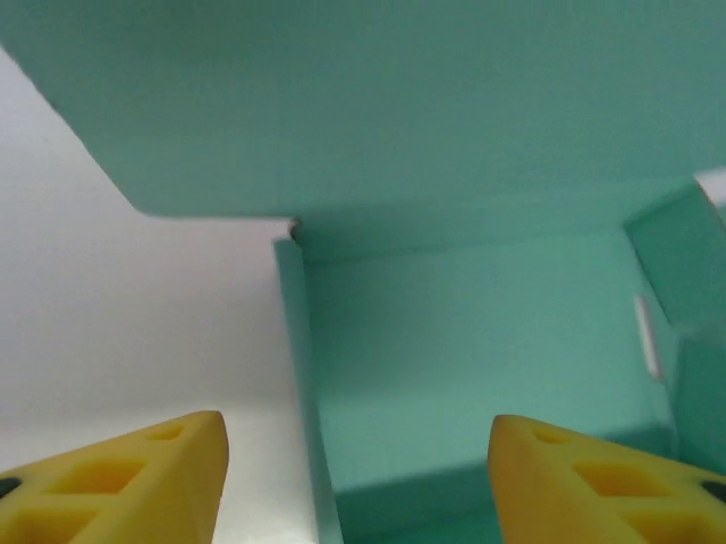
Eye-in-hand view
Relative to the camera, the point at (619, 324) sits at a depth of 18.7 cm.
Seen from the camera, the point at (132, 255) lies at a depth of 14.9 cm.
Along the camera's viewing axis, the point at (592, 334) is 18.4 cm out.
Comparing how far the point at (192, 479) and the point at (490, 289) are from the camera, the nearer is the point at (192, 479).
